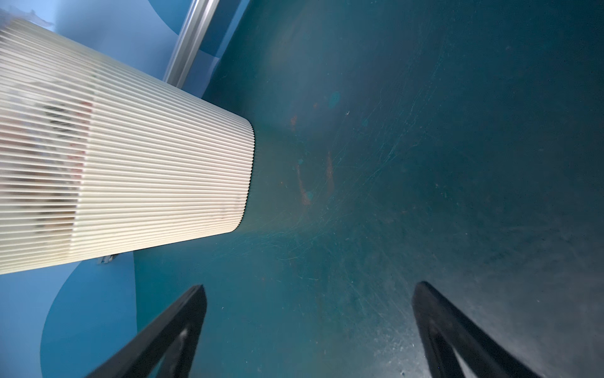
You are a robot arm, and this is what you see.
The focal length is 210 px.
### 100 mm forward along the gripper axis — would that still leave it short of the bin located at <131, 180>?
yes

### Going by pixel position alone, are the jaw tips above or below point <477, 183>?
below

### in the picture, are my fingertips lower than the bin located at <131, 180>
yes

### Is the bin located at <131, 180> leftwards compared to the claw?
yes

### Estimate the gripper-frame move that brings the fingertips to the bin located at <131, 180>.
183 mm left, 21 mm down and 141 mm forward

